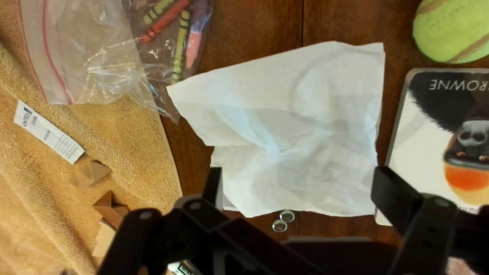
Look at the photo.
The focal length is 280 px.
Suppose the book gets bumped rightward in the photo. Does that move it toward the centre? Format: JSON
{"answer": "no"}
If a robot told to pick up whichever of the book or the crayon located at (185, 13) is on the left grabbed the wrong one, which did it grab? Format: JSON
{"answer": "the book"}
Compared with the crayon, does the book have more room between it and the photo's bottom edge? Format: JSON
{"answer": "no"}
